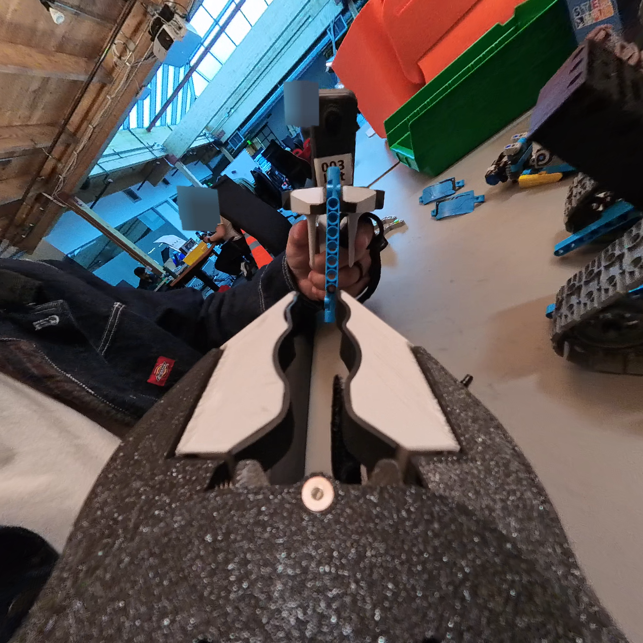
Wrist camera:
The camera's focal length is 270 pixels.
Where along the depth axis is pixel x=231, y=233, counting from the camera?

338.6 cm

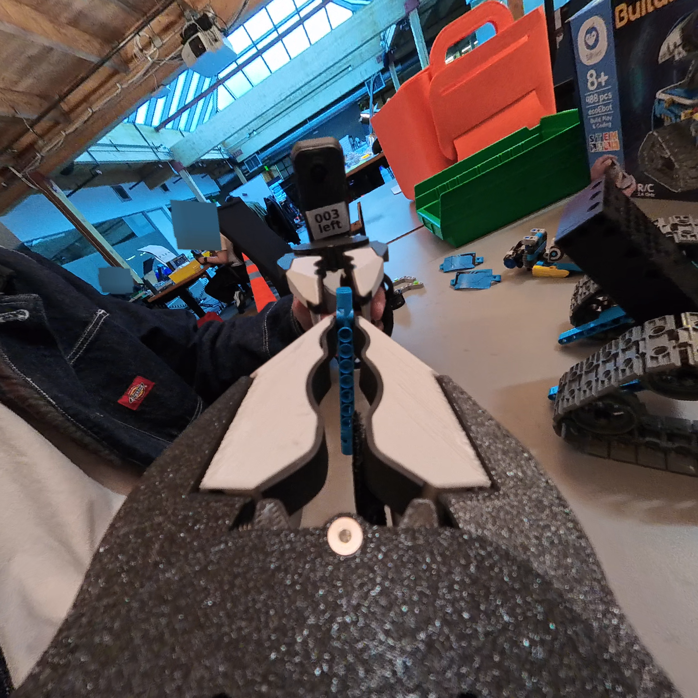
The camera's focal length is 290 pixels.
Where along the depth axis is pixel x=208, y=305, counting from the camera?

423.6 cm

